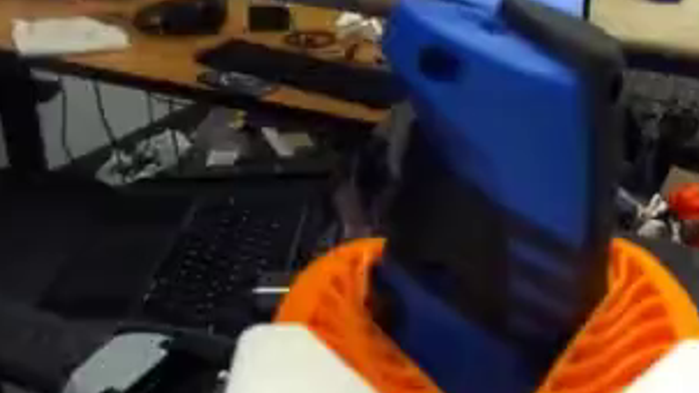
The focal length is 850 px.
The spot at pixel (202, 86) sits 163 cm from the camera.
The spot at pixel (126, 45) lies at a distance from the spot at pixel (202, 86) of about 29 cm.
The distance from the spot at pixel (96, 130) to the spot at pixel (686, 89) is 232 cm.
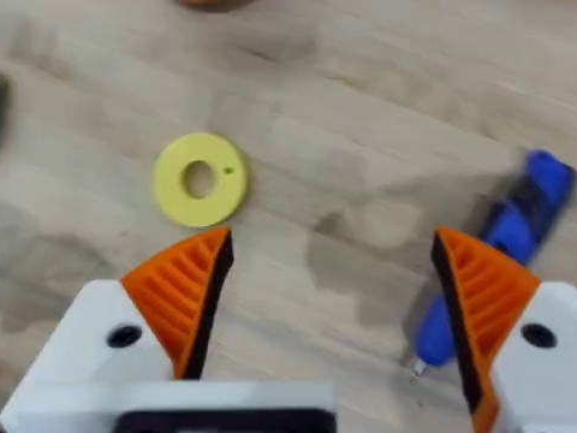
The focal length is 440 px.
The spot at pixel (241, 76) sits 43 cm from the camera.
The spot at pixel (136, 46) lies at a distance from the spot at pixel (311, 158) of about 21 cm.
The distance from the spot at pixel (100, 138) to the spot at pixel (428, 147) is 32 cm.
